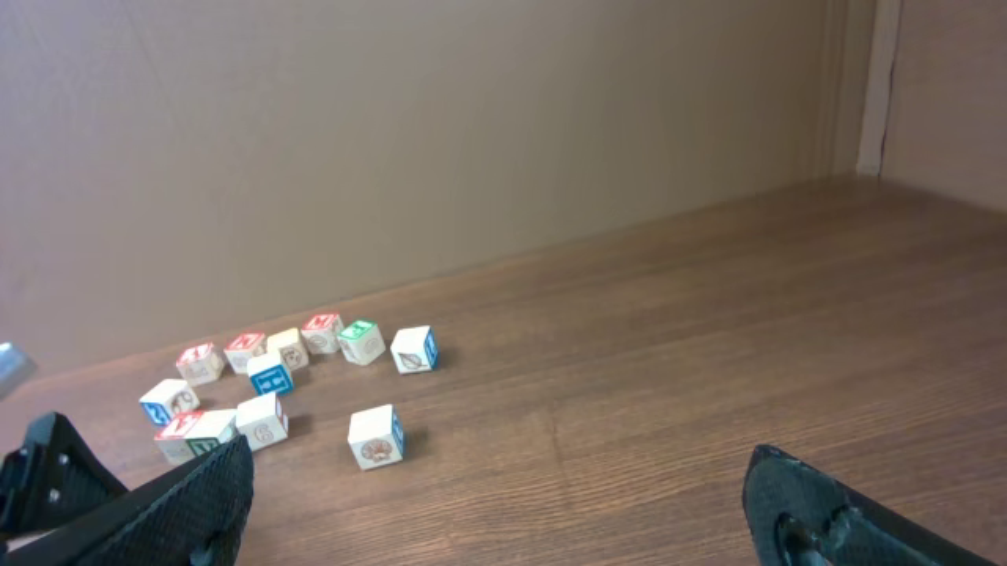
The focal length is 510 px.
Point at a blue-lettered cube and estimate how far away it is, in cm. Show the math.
Position in the image: (414, 345)
Opposite edges: (393, 353), (436, 347)
Size in pixels = √((436 - 393)² + (353 - 347)²) = 43 px
Actual size ≈ 3.8 cm
Depth = focal length · actual size / size in pixels = 510 · 3.8 / 43 = 45.1 cm
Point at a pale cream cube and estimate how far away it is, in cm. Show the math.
Position in the image: (263, 425)
Opposite edges: (253, 400), (270, 444)
Size in pixels = √((270 - 253)² + (444 - 400)²) = 47 px
Actual size ≈ 3.7 cm
Depth = focal length · actual size / size in pixels = 510 · 3.7 / 47 = 40.1 cm
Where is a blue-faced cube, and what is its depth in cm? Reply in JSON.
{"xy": [169, 400], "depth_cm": 45.4}
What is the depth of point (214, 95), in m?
0.515
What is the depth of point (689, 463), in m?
0.307
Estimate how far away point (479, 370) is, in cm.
43.8
